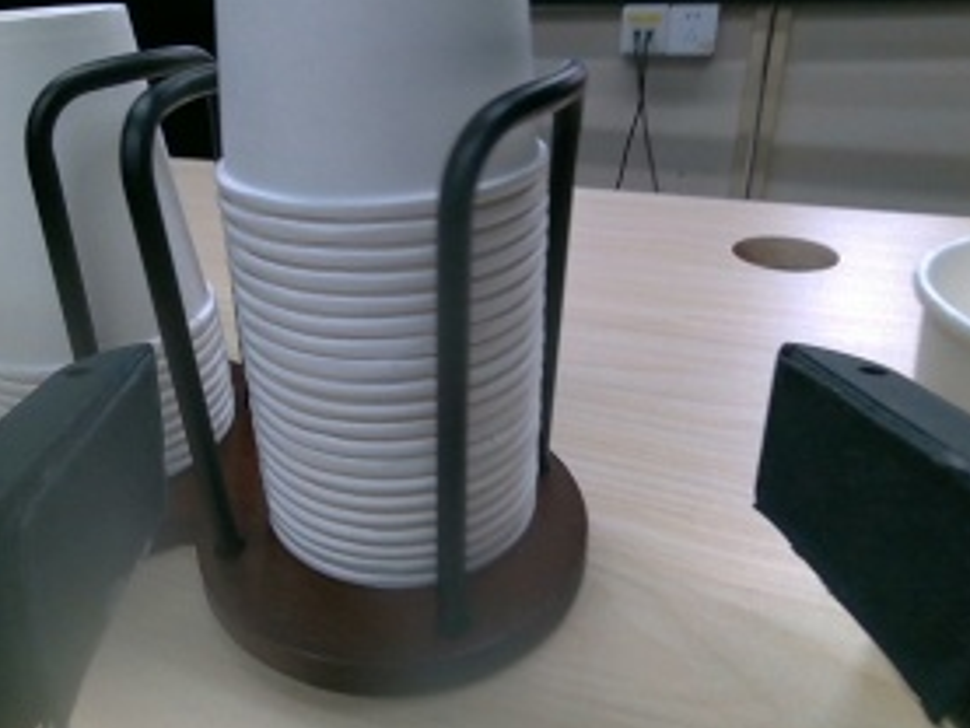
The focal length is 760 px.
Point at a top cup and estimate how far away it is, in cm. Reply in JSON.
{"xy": [372, 8], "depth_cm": 13.2}
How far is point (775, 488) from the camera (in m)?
0.097
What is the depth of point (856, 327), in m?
0.316
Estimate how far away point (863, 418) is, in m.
0.080
